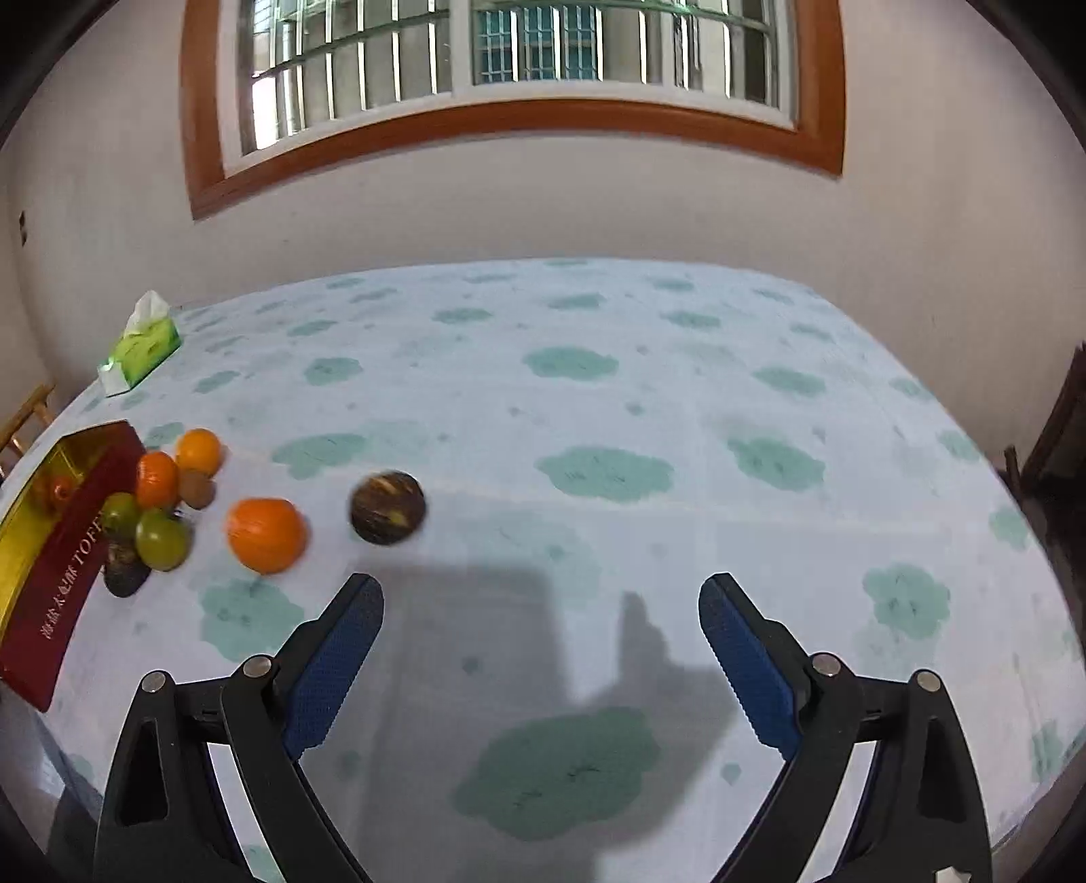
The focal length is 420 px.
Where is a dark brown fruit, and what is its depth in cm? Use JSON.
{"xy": [386, 504], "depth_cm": 17.9}
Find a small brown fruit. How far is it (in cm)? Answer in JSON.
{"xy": [197, 488], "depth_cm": 19.5}
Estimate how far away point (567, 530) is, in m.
0.192
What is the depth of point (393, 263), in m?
0.766
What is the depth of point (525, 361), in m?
0.319
